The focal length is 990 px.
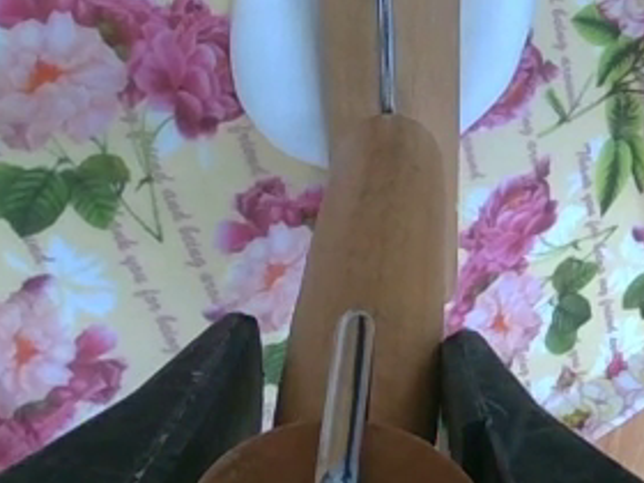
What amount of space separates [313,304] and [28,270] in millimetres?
123

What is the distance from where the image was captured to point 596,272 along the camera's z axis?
32.5 centimetres

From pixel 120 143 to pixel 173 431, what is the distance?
144 mm

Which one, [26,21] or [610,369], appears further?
[610,369]

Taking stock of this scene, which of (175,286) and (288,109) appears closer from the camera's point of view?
(288,109)

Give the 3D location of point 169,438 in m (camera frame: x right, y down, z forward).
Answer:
(-0.015, 0.020, 0.101)

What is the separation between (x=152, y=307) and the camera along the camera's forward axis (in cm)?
25.9

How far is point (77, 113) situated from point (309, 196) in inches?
2.59

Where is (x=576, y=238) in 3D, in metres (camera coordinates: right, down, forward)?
(0.082, -0.001, 0.314)

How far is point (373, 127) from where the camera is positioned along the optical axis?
0.615 feet

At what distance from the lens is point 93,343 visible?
25.6cm

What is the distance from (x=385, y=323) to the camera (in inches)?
5.37

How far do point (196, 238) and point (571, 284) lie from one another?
0.133m

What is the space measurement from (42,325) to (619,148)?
179 mm

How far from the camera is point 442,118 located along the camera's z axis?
0.205 metres

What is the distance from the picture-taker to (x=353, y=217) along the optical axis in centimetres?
15.5

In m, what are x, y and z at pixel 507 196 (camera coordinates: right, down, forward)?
(0.056, -0.014, 0.294)

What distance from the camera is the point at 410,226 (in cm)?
15.6

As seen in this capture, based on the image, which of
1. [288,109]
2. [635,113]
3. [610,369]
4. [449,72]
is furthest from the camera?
[610,369]

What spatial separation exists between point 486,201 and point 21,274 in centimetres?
13.2

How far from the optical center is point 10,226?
23.4cm

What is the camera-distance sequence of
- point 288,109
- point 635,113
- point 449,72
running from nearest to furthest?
point 449,72 < point 288,109 < point 635,113
